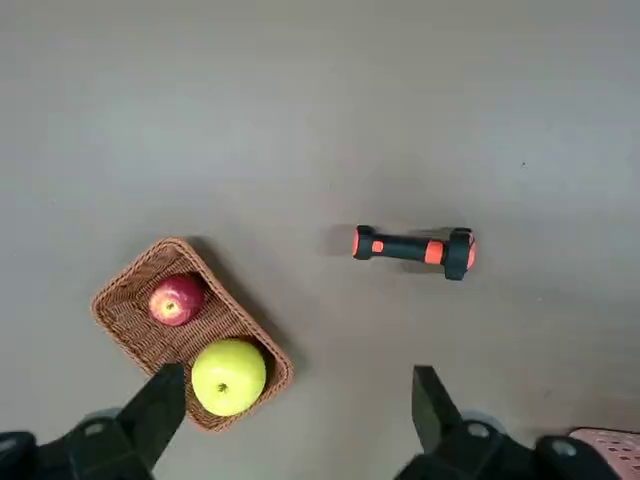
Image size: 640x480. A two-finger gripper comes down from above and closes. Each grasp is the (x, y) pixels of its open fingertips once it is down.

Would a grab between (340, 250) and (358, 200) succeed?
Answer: No

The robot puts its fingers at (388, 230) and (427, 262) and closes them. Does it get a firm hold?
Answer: No

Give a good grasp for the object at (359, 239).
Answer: [[405, 264], [413, 229]]

